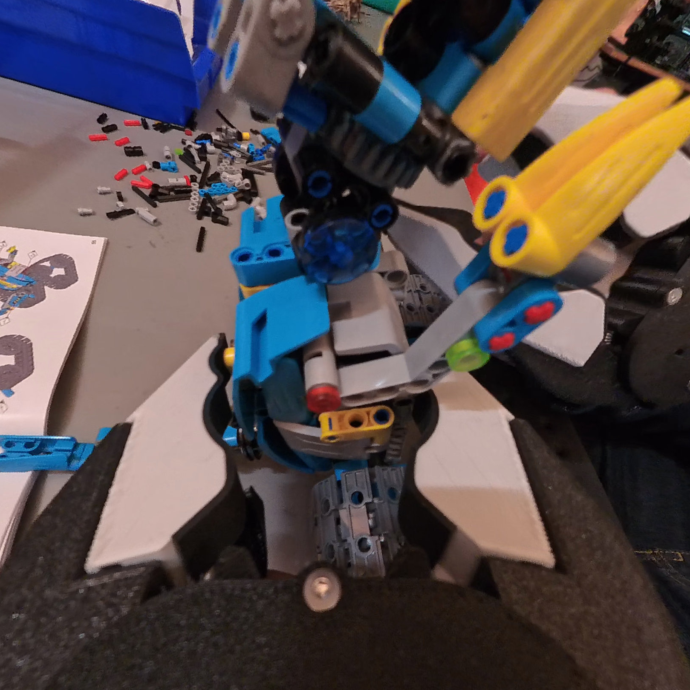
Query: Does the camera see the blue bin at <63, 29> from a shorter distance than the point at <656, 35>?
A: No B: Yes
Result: B
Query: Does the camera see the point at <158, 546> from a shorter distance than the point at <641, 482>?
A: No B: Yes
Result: B
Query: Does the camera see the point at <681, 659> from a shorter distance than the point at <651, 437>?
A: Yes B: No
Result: A
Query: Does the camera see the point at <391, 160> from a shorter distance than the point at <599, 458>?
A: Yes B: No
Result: A
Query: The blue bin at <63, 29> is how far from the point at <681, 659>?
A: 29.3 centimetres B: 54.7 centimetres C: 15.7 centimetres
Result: B
